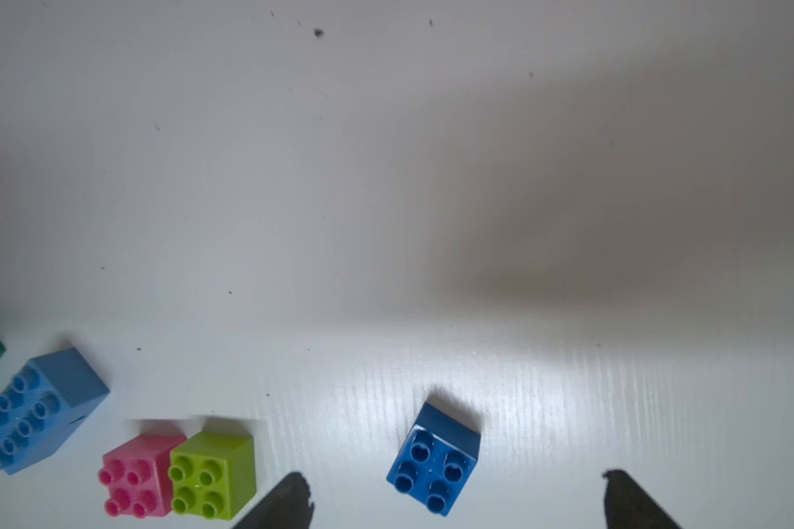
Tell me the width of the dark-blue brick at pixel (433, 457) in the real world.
3.1 cm
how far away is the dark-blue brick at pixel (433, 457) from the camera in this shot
15.9 cm
